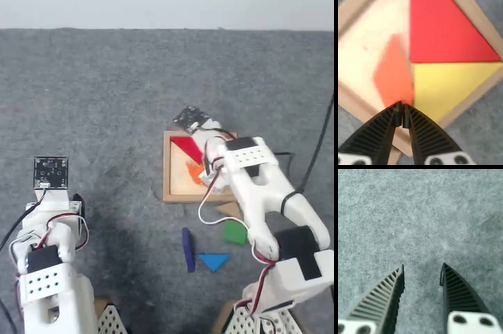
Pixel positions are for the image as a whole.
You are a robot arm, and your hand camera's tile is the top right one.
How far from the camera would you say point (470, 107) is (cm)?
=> 14.1
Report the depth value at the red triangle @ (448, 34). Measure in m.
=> 0.110
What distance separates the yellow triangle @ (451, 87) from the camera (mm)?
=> 123
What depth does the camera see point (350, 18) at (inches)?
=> 4.0
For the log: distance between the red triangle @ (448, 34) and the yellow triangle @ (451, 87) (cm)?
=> 3.9
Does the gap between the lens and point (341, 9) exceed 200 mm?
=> No.
